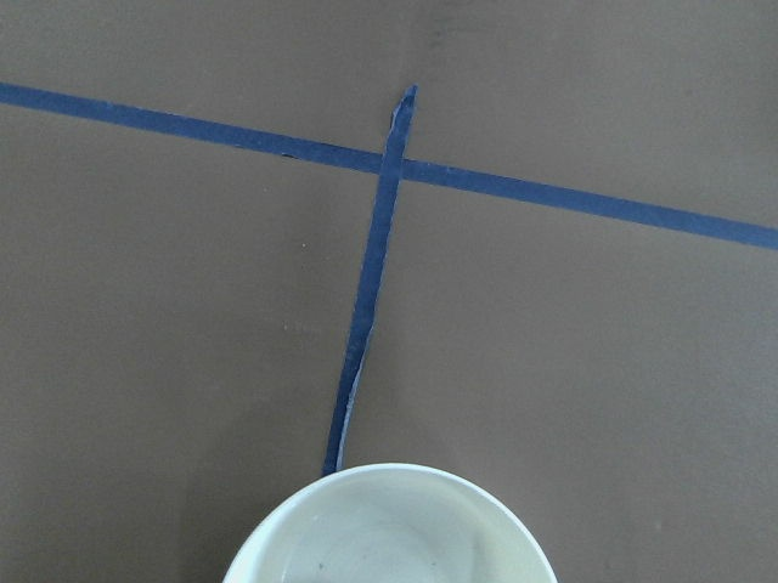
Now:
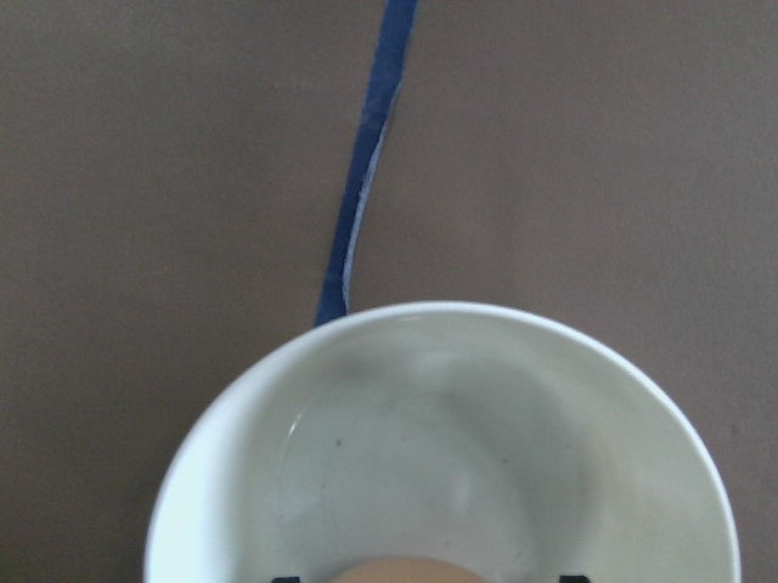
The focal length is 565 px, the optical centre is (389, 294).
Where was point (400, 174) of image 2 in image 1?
[375, 389]
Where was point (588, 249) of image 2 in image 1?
[503, 438]
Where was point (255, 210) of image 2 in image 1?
[273, 418]
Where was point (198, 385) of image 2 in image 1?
[234, 550]
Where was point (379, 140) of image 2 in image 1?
[360, 366]
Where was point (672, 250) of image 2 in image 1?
[558, 437]
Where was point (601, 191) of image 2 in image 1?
[509, 398]
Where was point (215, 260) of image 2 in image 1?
[245, 456]
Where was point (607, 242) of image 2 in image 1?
[515, 433]
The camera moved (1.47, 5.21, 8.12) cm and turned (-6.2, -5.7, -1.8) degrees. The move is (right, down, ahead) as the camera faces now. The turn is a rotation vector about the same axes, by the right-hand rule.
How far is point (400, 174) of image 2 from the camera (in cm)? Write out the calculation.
In image 1: (375, 389)
Lens distortion: small
Corrected for the turn = (375, 389) rotated by (6.2, 5.7, 1.8) degrees = (429, 328)
Shift in y = 328 − 174 = 154 px
Pixels from centre = 328 − 294 = 34 px
Depth = (focal length × move down − pixels from centre × move ahead) ÷ shift = (565 × 5.21 − 34 × 8.12) ÷ 154 = (2943.65 − 276.08) ÷ 154 = 2667.57 ÷ 154 = 17.3 cm
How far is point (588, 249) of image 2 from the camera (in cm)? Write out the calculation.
In image 1: (503, 438)
Lens distortion: small
Corrected for the turn = (503, 438) rotated by (6.2, 5.7, 1.8) degrees = (556, 381)
Shift in y = 381 − 249 = 132 px
Pixels from centre = 381 − 294 = 87 px
Depth = (focal length × move down − pixels from centre × move ahead) ÷ shift = (565 × 5.21 − 87 × 8.12) ÷ 132 = (2943.65 − 706.44) ÷ 132 = 2237.21 ÷ 132 = 16.9 cm
